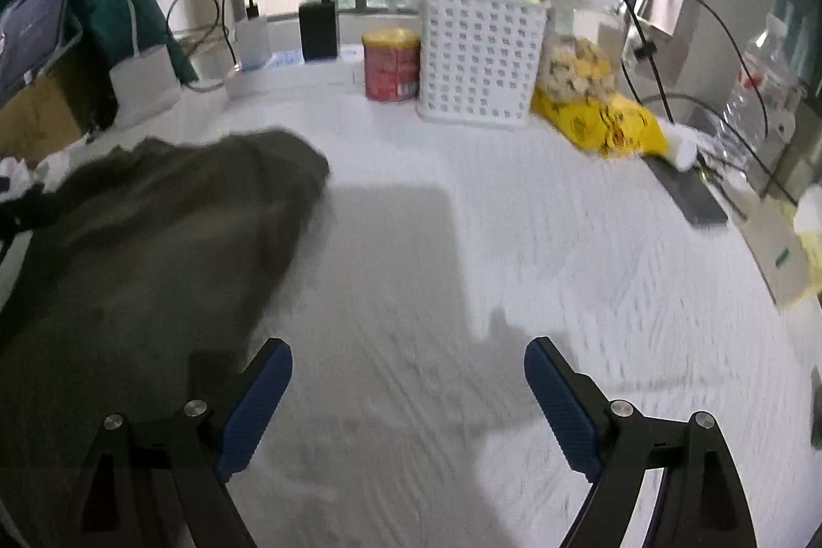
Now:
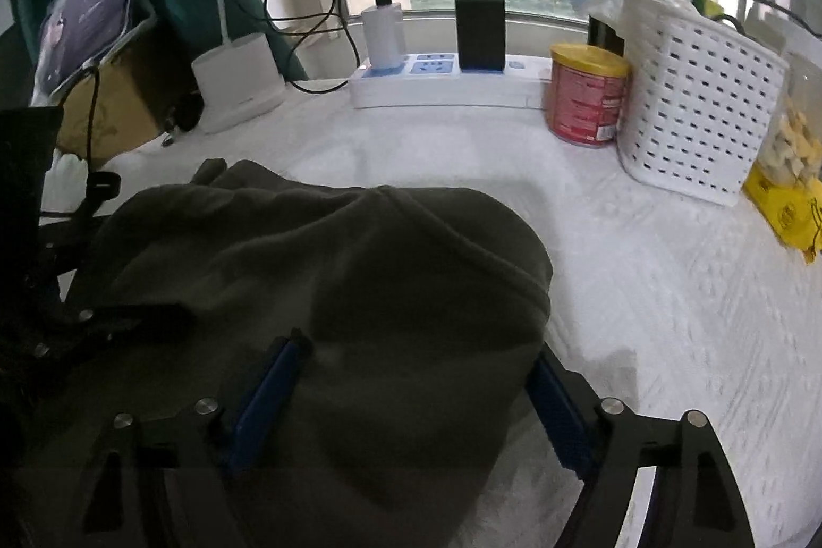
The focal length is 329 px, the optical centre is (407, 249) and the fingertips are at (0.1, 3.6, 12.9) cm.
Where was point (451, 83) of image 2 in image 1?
[298, 71]
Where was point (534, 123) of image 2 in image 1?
[357, 91]
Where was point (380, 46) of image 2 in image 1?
[248, 50]
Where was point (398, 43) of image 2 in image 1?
[264, 45]
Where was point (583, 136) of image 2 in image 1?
[387, 94]
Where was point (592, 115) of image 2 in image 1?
[390, 78]
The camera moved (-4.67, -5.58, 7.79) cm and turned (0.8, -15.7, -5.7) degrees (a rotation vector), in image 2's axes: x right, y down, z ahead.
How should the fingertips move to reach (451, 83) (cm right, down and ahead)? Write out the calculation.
Match in image 1: (298, 71)
Lens distortion: too large to triangulate
Depth by eye ≈ 23.0 cm
Right of the camera ≈ 3.4 cm
Down from the camera ≈ -12.9 cm
From the fingertips = (right, down, depth) - fingertips = (3.4, -12.9, 23.0) - (0.1, 3.6, 12.9) = (3.3, -16.5, 10.1) cm
Between the fingers? no
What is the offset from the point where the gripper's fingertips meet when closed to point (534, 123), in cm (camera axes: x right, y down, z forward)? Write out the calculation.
Match in image 1: (357, 91)
Lens distortion: too large to triangulate
Depth by eye ≈ 21.7 cm
Right of the camera ≈ 9.4 cm
Down from the camera ≈ -9.3 cm
From the fingertips = (right, down, depth) - fingertips = (9.4, -9.3, 21.7) - (0.1, 3.6, 12.9) = (9.3, -12.9, 8.8) cm
Between the fingers? no
